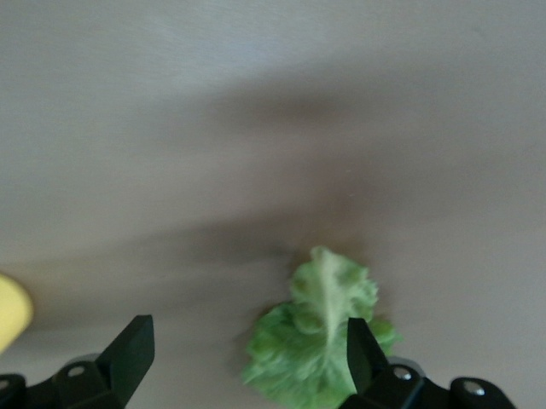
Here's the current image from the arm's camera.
Measured against the claw, the leaf at (299,366) lies right.
The forward offset of the leaf at (299,366) from the gripper's fingertips along the gripper's axis is 79 mm.
